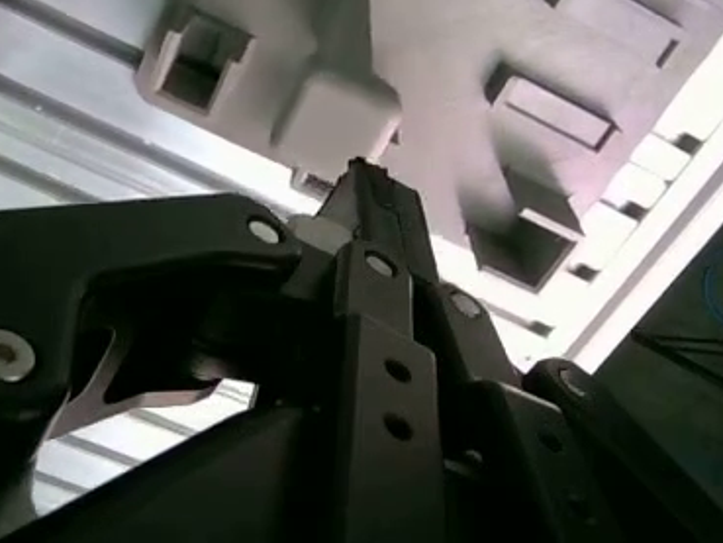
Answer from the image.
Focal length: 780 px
Query: Estimate the camera's range to the spot at pixel 716,195. Round it. Use a full sentence.
Result: In this image, the depth of the spot at pixel 716,195 is roughly 0.38 metres.
Query: By what amount is the spot at pixel 4,100 deeper than the spot at pixel 208,302? Round it. Use a full sentence.
Result: Along the optical axis, the spot at pixel 4,100 is offset behind the spot at pixel 208,302 by 0.24 metres.
Query: Can you tell if the spot at pixel 704,93 is more than 0.78 metres away from the camera? Write 1 for yes and 0 for no.
Result: 0
Query: How far does the spot at pixel 716,195 sit from the spot at pixel 351,173? Round it. Use a full sentence.
Result: In the real scene, the spot at pixel 351,173 and the spot at pixel 716,195 are separated by 0.28 metres, point to point.
Query: the depth at the spot at pixel 596,98? Round it. Use a full sentence.
Result: The spot at pixel 596,98 has a depth from the camera of 0.35 metres.
Query: What's the depth of the spot at pixel 706,226 in this frame? Round it. Use a full sentence.
Result: The camera sees the spot at pixel 706,226 at a depth of 0.39 metres.
Query: Guess how far the spot at pixel 351,173 is from the lens. Round it. Use a full sentence.
Result: The camera depth at the spot at pixel 351,173 is 0.16 metres.
